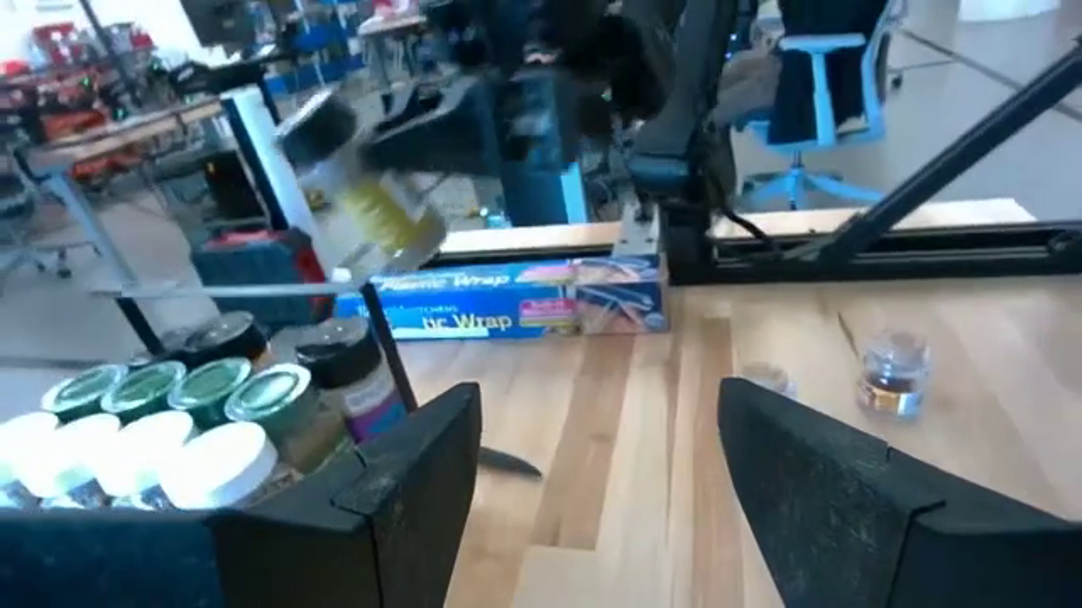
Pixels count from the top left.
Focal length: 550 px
Query: Which side of the small round jar at x=73, y=397, left or right as the camera sees it, would you poke so that it slides farther from the dark lid at x=340, y=355?
Result: Right
Query: If the dark lid at x=340, y=355 and the small round jar at x=73, y=397 are sorted by x with reverse=True, which ends up last, the dark lid at x=340, y=355 or the small round jar at x=73, y=397?
Result: The small round jar
